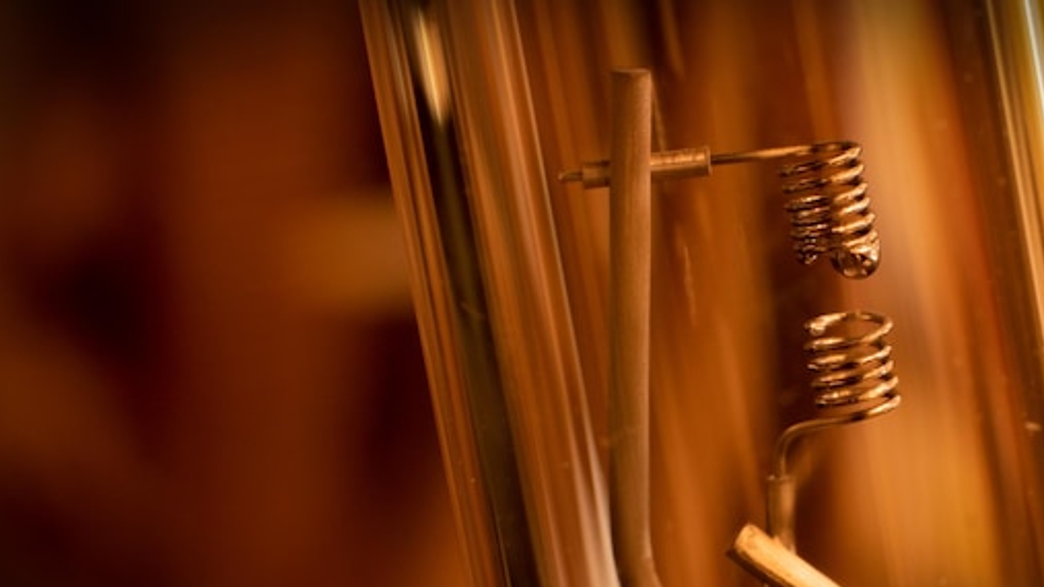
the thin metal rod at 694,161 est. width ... 1 mm
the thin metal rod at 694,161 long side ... 11 mm
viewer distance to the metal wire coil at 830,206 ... 86 mm
